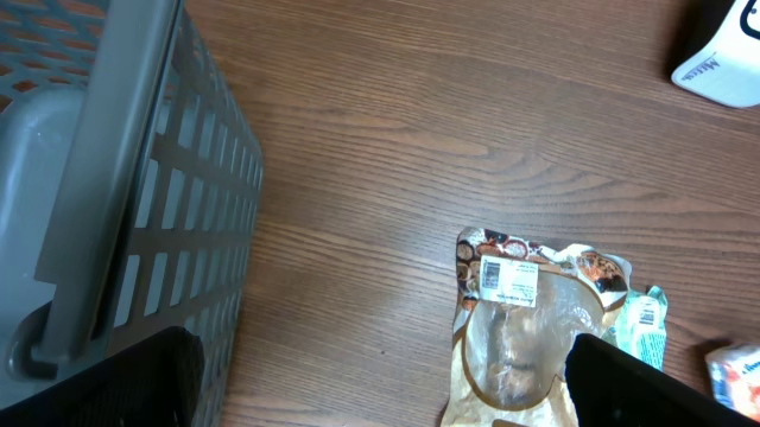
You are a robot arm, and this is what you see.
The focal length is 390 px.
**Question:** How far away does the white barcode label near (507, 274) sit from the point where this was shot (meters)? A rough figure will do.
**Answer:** It's 0.34 m away.

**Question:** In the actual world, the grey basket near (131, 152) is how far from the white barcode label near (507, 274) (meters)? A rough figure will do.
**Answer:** Around 0.30 m, point to point.

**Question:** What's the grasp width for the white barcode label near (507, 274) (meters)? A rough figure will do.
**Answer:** Around 0.05 m, I'd say.

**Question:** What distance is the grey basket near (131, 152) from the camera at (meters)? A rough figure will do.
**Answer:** That's 0.11 m.

